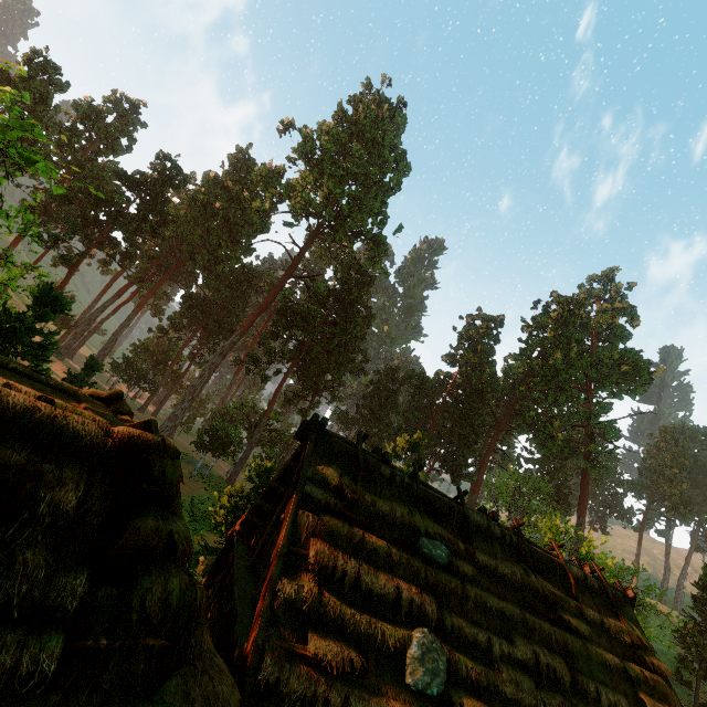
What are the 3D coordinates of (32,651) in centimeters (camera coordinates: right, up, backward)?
(-268, -249, -296)

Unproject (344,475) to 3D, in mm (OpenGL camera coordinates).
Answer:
(-234, -3048, -8828)

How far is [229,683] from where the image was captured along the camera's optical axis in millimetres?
4246

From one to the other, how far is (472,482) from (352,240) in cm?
3779

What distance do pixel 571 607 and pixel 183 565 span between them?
10.9 metres

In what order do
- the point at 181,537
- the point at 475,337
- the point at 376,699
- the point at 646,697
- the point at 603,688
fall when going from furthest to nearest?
the point at 475,337 > the point at 646,697 > the point at 603,688 > the point at 376,699 > the point at 181,537

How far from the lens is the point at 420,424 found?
5488cm

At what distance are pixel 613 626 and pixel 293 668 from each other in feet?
34.0

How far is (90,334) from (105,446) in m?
52.9

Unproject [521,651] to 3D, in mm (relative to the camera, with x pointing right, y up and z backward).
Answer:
(3727, -6586, -7820)

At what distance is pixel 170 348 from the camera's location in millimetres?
48656

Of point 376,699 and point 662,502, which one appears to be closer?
point 376,699

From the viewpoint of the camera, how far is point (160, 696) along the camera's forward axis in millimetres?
3504

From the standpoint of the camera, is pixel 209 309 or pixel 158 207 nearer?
pixel 158 207

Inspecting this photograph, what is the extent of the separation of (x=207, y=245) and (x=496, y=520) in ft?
152

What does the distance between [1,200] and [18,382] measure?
23728 mm

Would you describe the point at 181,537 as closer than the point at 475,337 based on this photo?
Yes

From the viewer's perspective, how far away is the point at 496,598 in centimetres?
861

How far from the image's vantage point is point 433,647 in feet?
21.8

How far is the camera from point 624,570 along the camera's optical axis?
3412 cm

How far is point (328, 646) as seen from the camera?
5.70m

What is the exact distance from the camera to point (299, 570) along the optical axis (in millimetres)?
6656

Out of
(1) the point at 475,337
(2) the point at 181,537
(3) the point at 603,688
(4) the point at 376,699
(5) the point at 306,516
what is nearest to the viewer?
(2) the point at 181,537
